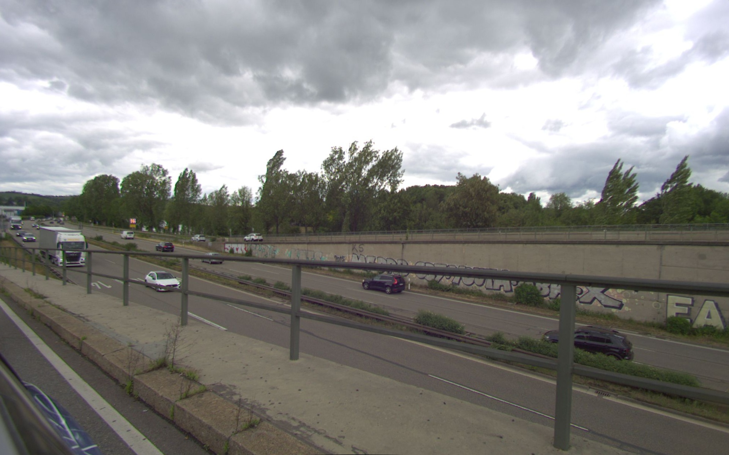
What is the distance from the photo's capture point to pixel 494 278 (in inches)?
1347

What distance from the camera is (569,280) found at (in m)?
30.1

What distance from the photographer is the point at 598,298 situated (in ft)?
94.5

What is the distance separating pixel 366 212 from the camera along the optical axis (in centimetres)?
6313

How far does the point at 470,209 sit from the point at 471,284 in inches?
450

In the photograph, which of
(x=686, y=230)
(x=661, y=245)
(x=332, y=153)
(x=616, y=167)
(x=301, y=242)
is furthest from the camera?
(x=332, y=153)

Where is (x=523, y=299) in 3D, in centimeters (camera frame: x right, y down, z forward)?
(1377, 595, 3165)

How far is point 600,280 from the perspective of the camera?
28683mm

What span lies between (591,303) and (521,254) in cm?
629

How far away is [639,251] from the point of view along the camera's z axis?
27237mm

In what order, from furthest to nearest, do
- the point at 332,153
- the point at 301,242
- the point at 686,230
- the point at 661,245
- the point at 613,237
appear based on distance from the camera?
the point at 332,153 → the point at 301,242 → the point at 613,237 → the point at 686,230 → the point at 661,245

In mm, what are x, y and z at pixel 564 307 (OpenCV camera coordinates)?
(16148, 6254, 29835)

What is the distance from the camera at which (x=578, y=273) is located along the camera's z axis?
29.7 meters

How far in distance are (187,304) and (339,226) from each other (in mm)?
46737

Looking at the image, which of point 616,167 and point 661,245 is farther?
point 616,167

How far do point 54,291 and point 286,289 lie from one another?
870 inches

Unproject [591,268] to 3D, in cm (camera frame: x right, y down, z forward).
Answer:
(1788, 317, 2914)

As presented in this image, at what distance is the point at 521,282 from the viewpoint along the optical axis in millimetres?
32585

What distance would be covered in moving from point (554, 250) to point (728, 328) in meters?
11.1

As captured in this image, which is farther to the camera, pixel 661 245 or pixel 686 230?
pixel 686 230

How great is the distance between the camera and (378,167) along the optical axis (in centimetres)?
6427

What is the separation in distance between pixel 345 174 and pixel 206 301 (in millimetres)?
38047

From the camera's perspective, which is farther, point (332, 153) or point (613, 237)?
point (332, 153)
